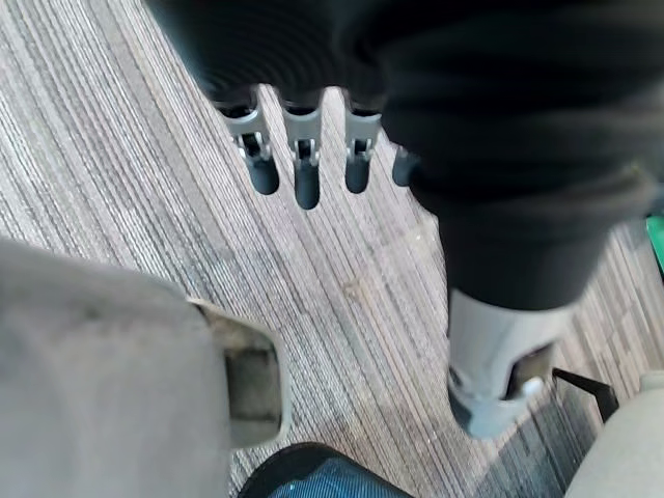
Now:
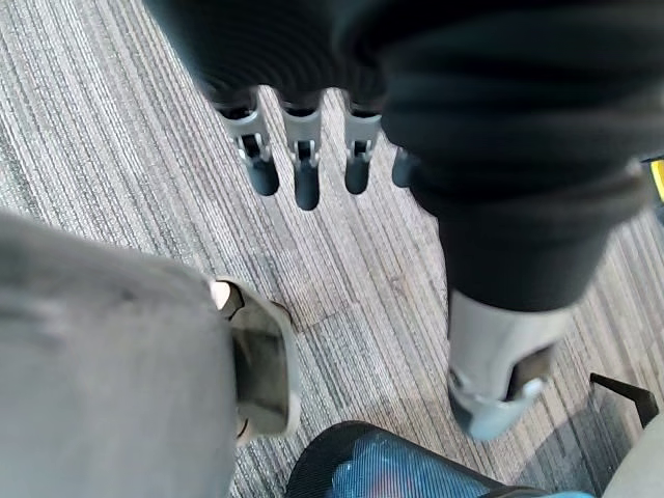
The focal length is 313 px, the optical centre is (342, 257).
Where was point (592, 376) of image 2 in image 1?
[555, 370]
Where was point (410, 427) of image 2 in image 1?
[367, 442]
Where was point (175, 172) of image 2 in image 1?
[83, 178]
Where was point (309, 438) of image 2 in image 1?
[253, 466]
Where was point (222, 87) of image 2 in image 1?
on the gripper
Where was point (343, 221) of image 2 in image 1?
[289, 226]
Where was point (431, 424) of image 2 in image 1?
[389, 436]
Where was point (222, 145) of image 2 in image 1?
[140, 145]
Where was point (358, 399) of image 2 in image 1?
[309, 418]
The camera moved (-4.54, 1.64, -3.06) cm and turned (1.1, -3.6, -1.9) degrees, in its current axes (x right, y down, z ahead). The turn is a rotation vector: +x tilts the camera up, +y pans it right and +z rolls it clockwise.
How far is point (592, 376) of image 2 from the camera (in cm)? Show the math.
In image 1: (555, 370)
Lens distortion: small
With the camera's turn undone = (555, 370) rotated by (-1.1, 3.6, 1.9) degrees = (583, 390)
Shift in y = 390 - 376 = 14 px
Pixels from centre = 390 - 257 = 133 px
Depth = (focal length * move down - pixels from centre * move ahead) / shift = (313 * 1.64 - 133 * (-3.06)) / 14 = (513.32 - (-406.98)) / 14 = 920.3 / 14 = 65.7 cm
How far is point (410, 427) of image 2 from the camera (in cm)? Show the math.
In image 1: (367, 442)
Lens distortion: small
With the camera's turn undone = (367, 442) rotated by (-1.1, 3.6, 1.9) degrees = (381, 453)
Shift in x = 381 - 410 = -29 px
Pixels from centre = 381 - 342 = 39 px
Depth = (focal length * move right - pixels from centre * move ahead) / shift = (313 * (-4.54) - 39 * (-3.06)) / (-29) = (-1421.02 - (-119.34)) / (-29) = -1301.68 / (-29) = 44.9 cm
